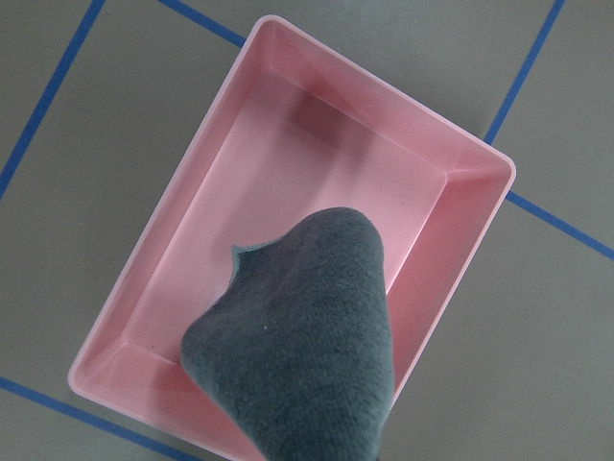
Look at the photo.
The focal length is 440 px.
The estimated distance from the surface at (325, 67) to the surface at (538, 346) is 386 mm.
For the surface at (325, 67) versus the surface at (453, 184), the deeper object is the surface at (453, 184).
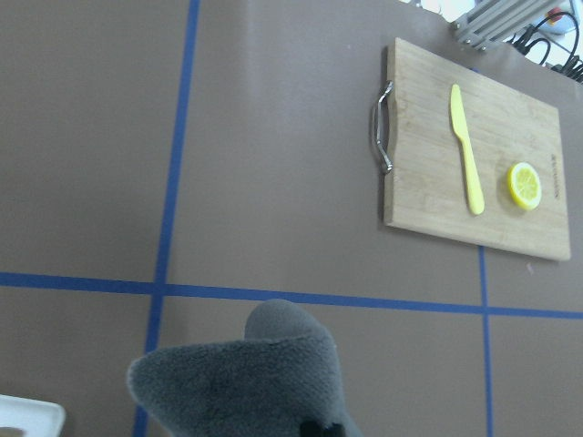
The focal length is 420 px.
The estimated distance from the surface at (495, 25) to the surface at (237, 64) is 351 mm.
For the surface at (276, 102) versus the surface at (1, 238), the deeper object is the surface at (276, 102).
